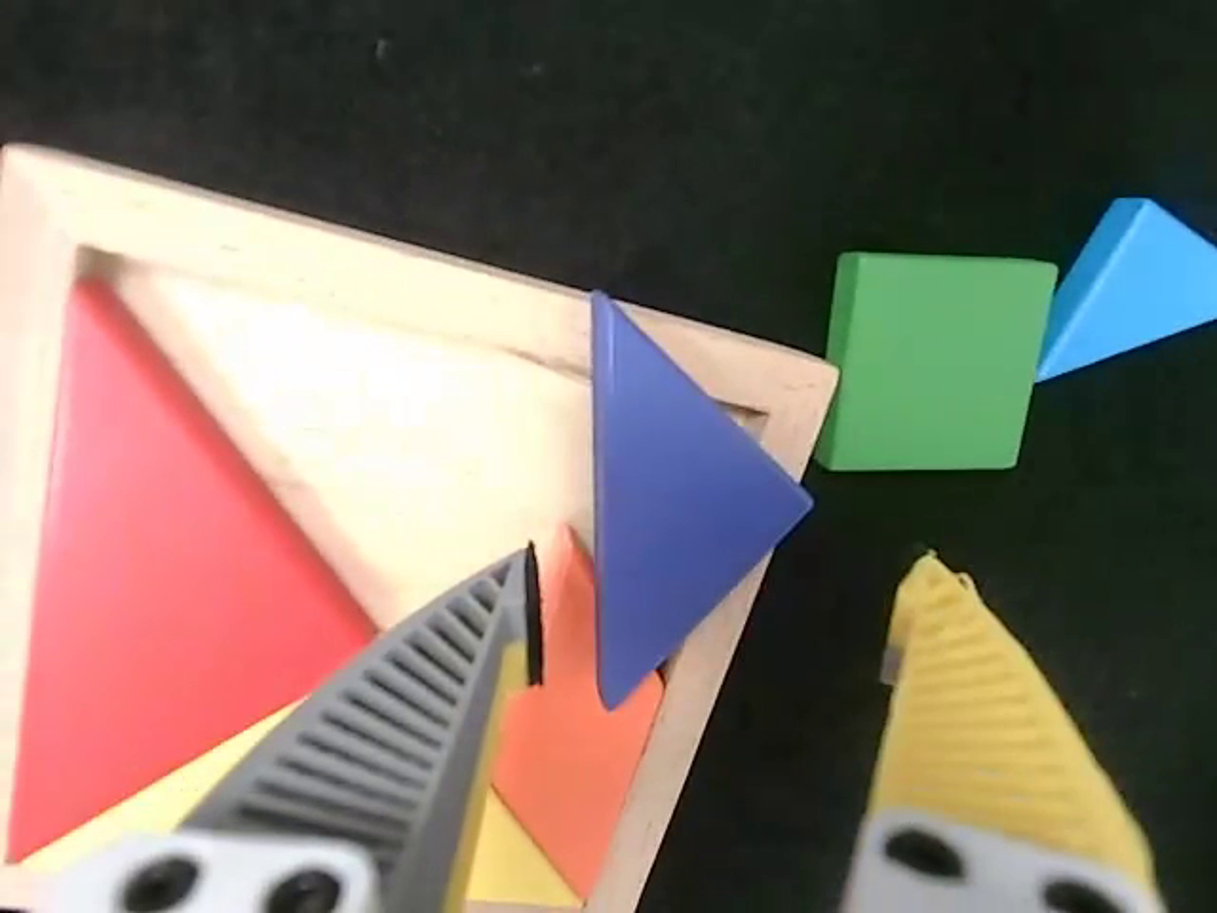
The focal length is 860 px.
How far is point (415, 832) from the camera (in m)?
0.08
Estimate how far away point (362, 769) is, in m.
0.09
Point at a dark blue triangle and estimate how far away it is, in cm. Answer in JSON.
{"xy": [695, 503], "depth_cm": 12.4}
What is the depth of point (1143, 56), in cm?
14.4
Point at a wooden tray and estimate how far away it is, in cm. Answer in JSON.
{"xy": [297, 322], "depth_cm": 12.9}
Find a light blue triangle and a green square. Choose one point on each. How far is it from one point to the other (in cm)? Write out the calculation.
Light blue triangle: at (1138, 286), depth ≈ 14.7 cm
Green square: at (936, 337), depth ≈ 14.1 cm
Gap across the image ≈ 3.7 cm
Depth gap = 14.7 − 14.1 = 0.6 cm
Total distance = √(gap across the image² + depth gap²) = √(3.7² + 0.6²) = 3.7 cm
